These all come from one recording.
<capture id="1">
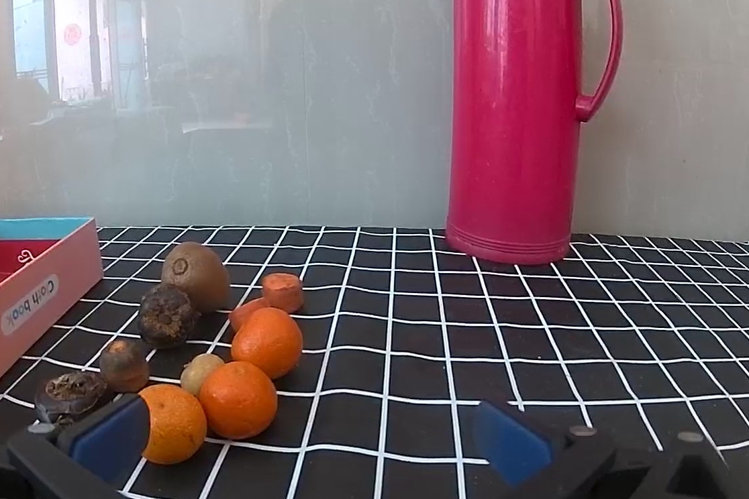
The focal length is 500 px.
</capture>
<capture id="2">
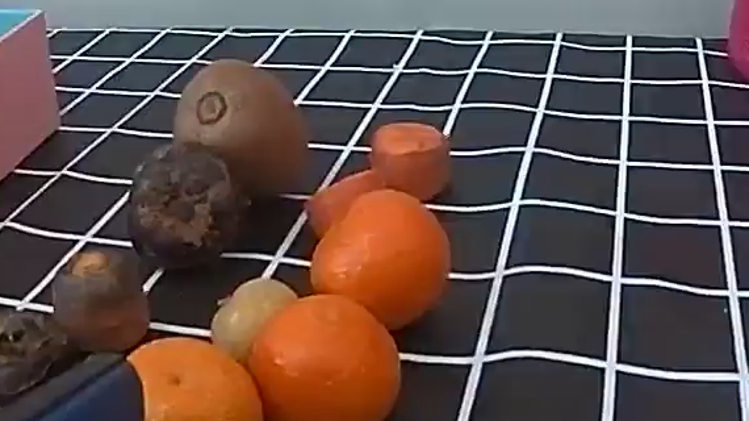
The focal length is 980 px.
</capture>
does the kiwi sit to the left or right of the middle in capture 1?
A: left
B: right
A
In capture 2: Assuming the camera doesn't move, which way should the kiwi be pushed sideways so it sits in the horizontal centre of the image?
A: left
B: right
B
